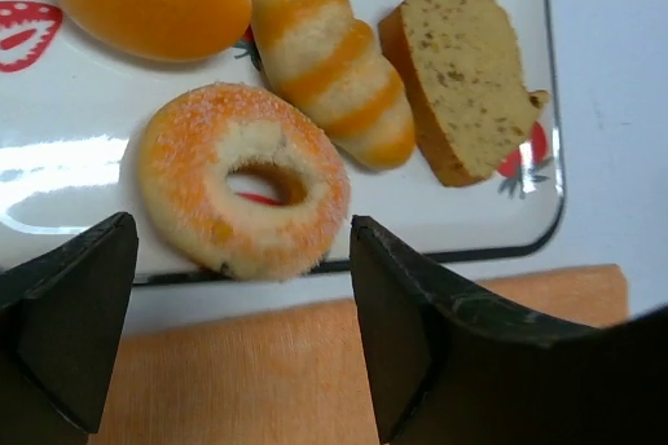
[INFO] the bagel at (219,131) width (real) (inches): 3.7
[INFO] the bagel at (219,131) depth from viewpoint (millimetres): 207
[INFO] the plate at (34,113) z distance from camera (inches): 8.3
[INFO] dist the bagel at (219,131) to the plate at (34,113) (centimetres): 7.9
